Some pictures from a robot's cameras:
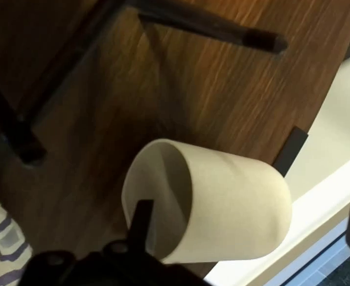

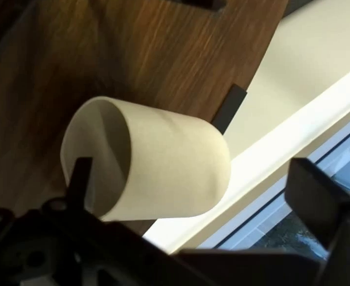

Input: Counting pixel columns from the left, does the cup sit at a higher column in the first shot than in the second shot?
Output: yes
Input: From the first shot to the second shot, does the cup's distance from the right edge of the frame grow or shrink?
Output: grow
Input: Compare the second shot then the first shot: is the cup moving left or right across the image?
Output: right
